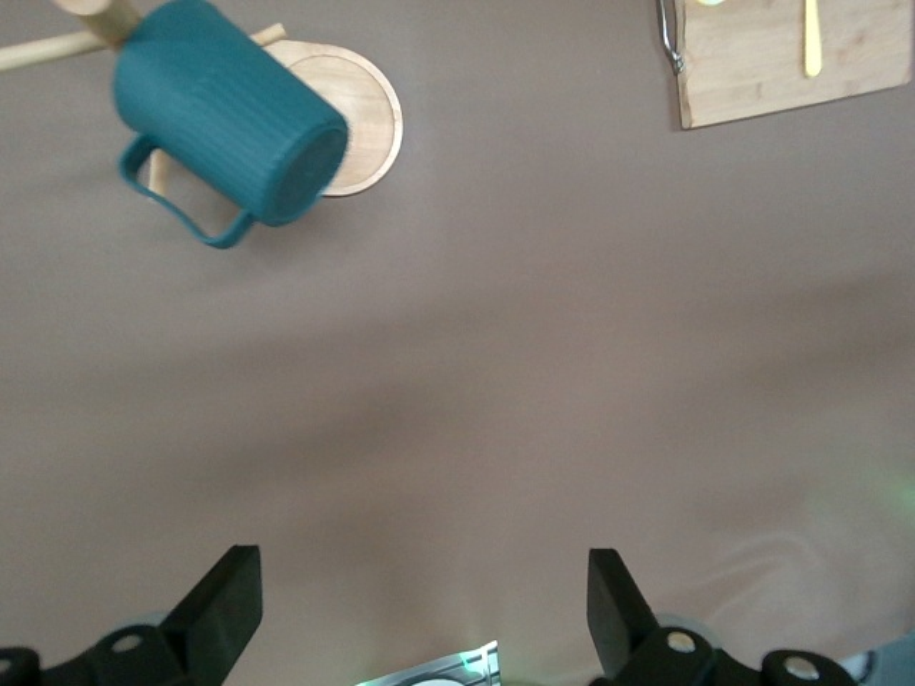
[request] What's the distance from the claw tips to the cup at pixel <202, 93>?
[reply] Approximately 0.25 metres.
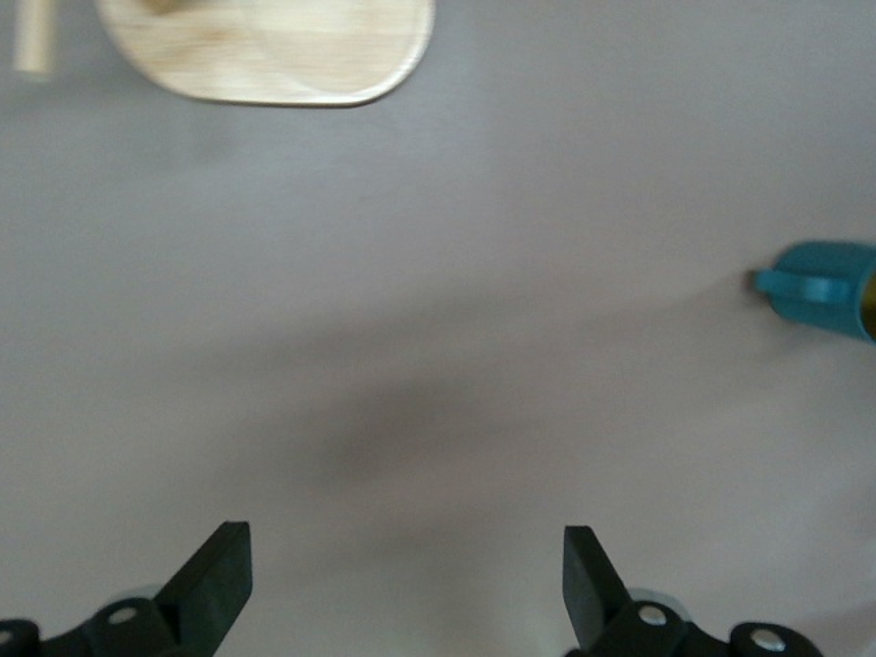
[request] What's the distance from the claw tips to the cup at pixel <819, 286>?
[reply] Approximately 0.39 metres.
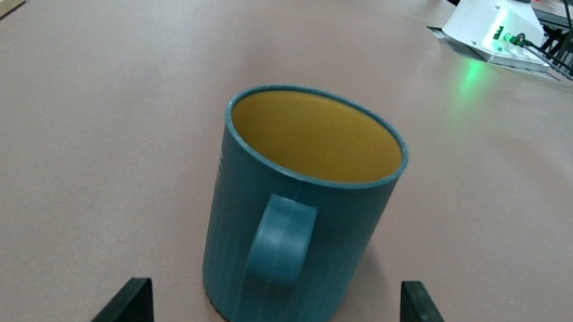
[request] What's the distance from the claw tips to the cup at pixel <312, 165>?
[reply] Approximately 0.07 metres.
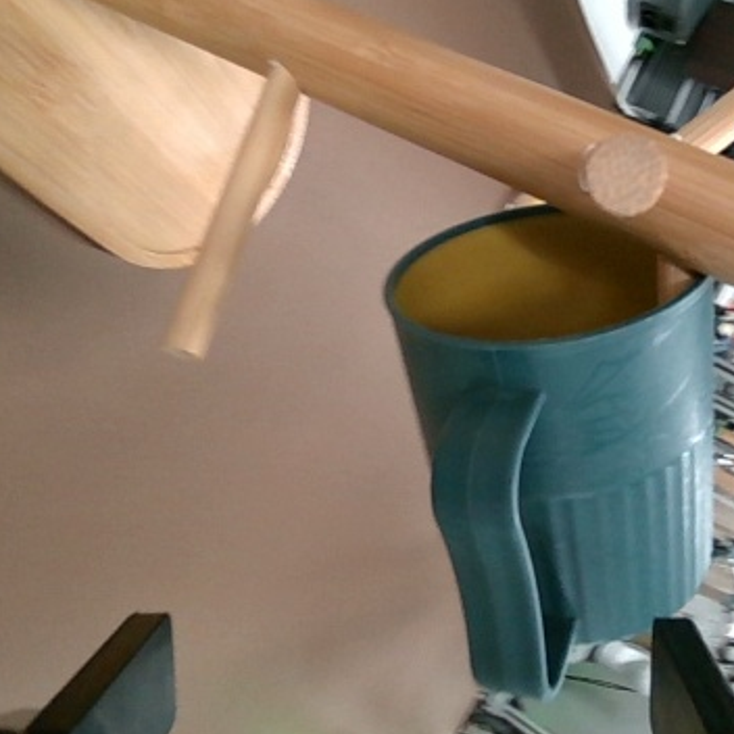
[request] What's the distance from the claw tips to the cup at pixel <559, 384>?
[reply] Approximately 0.06 metres.
